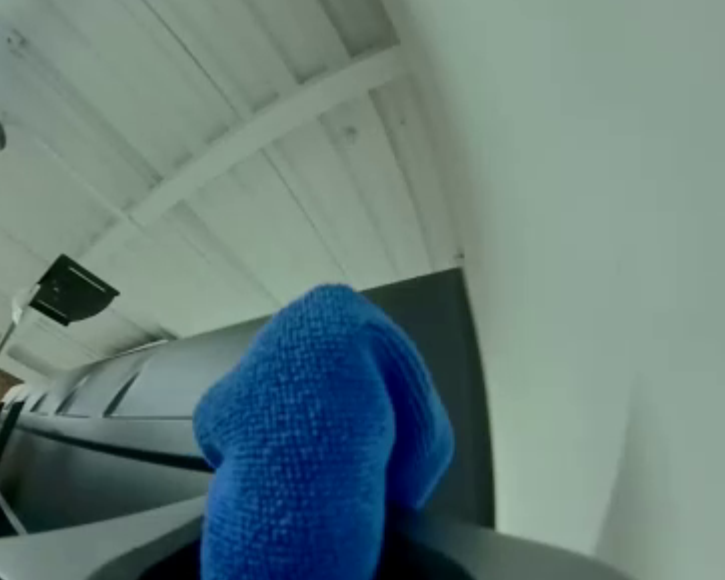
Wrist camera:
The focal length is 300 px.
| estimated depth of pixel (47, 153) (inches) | 41.2 |
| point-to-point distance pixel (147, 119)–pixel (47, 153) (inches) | 29.4 |
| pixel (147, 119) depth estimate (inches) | 41.0 |
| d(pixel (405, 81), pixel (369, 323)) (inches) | 46.7 |
